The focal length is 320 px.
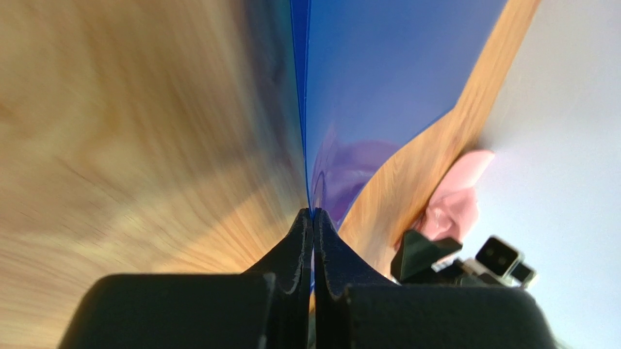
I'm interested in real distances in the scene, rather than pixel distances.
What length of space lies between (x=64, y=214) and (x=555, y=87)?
60.1 cm

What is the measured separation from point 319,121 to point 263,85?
1.99 inches

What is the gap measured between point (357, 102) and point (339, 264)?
140mm

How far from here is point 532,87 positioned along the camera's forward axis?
19.58 inches

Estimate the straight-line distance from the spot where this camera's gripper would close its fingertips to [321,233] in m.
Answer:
0.041

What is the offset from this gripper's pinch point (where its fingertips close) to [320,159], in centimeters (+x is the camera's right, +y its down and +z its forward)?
(0.4, -3.1, 5.1)

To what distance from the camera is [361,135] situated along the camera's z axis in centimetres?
23.2

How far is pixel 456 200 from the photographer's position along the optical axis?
0.586 meters

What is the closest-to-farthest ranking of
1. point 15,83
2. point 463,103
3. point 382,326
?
point 382,326 → point 15,83 → point 463,103

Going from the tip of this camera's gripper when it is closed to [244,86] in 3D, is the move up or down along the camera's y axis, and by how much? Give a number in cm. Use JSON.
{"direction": "up", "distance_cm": 5.6}

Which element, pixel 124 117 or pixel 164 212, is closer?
pixel 124 117

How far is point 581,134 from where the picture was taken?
1.613 ft

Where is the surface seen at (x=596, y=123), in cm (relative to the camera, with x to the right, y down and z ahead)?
(42.1, -8.1, 46.7)

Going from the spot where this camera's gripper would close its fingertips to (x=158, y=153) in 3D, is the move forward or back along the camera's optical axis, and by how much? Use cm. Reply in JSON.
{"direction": "back", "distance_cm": 3.5}

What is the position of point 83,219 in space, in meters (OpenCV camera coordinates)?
(-0.079, 0.014, 0.106)

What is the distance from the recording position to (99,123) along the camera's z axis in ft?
0.307

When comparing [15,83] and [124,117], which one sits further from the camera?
[124,117]

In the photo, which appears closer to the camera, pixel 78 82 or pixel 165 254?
pixel 78 82

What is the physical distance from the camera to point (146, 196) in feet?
0.396

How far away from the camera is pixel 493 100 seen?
0.553 metres

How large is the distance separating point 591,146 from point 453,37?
0.401 meters

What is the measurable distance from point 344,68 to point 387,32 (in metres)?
0.041

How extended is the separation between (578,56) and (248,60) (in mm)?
505

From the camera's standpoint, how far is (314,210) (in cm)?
13.8

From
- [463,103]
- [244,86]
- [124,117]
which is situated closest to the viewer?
[124,117]

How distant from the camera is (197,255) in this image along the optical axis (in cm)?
16.4

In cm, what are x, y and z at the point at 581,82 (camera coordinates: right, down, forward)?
(37.9, -13.6, 44.2)
